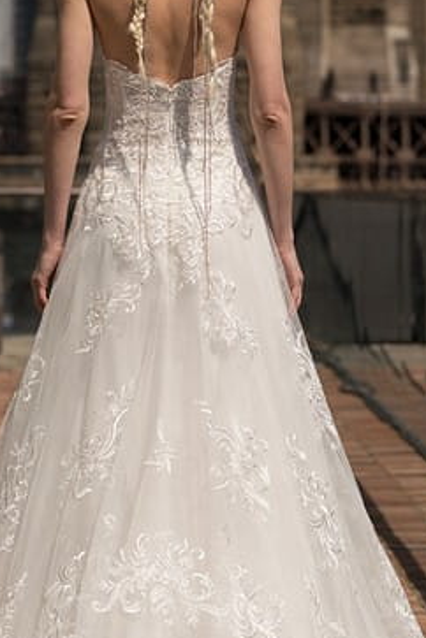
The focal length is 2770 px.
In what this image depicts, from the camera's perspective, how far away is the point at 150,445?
16.7ft

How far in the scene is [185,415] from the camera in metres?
5.12

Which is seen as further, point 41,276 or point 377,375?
point 377,375

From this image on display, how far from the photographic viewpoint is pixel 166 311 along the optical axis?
204 inches

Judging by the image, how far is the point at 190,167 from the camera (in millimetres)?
5239

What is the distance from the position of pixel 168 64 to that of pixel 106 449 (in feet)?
2.42

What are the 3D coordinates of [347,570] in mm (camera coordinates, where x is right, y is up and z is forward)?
(252, -471, 5236)

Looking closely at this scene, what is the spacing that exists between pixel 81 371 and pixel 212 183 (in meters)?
0.44

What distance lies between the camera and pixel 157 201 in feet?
17.2

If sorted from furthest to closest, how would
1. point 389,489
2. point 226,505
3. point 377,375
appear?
point 377,375
point 389,489
point 226,505

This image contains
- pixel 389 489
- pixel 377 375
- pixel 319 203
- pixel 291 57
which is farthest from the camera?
pixel 291 57

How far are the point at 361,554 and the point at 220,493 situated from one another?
1.27ft

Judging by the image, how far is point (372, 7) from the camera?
2038 inches

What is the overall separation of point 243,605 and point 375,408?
29.5 ft

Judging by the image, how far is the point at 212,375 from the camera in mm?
5160

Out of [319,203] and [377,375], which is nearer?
[377,375]

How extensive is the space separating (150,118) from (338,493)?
2.62 ft

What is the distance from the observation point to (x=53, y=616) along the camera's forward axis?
16.3 ft

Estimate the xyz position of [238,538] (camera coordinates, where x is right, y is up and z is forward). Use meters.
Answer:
(0.05, -0.40, 5.05)

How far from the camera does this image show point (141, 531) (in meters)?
5.00

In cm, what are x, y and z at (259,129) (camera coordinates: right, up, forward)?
(9, 37, 533)

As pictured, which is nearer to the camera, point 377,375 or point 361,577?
point 361,577

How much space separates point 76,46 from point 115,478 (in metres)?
0.81
